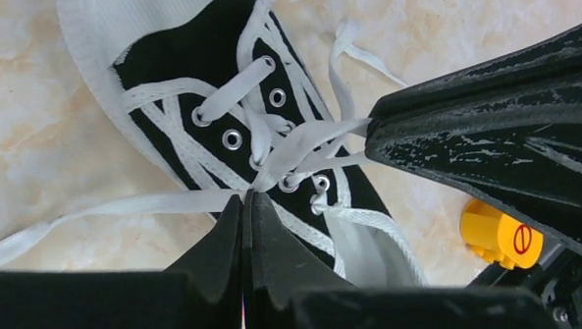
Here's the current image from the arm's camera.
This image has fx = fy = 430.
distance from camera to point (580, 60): 94 mm
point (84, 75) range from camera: 170 mm
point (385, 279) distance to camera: 215 mm
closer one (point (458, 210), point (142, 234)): point (142, 234)
